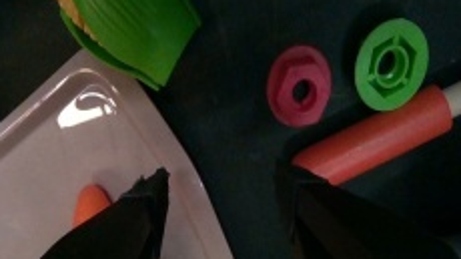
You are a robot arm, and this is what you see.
Edge to edge, the green nut at <391, 63> spans 3.3 centimetres.
The distance between the lens and the green nut at <391, 63> is 15.8 centimetres.
The red nut at <299, 79> is approximately 3.1 centimetres in width.
